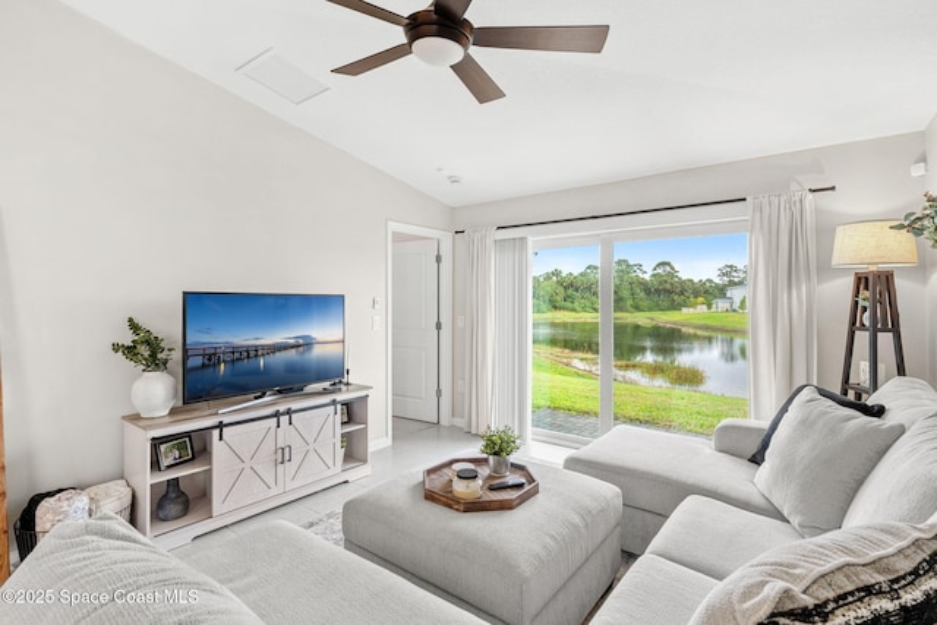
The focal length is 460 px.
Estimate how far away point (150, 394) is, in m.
2.729
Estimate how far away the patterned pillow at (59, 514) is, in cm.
239.6
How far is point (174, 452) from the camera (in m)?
2.836
